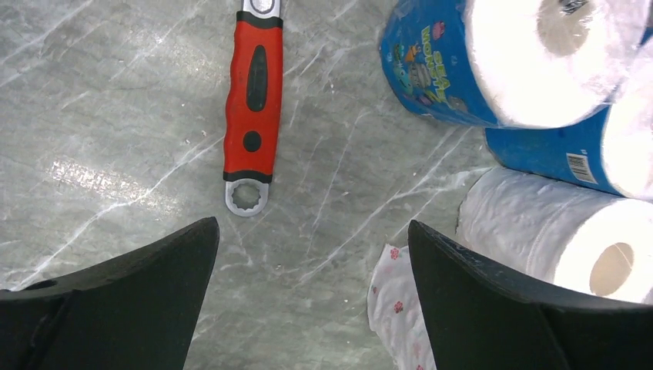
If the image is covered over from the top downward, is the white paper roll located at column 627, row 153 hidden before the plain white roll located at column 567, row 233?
yes
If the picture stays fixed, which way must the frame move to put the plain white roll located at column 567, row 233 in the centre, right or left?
right
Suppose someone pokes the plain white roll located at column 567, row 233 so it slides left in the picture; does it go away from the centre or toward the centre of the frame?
toward the centre
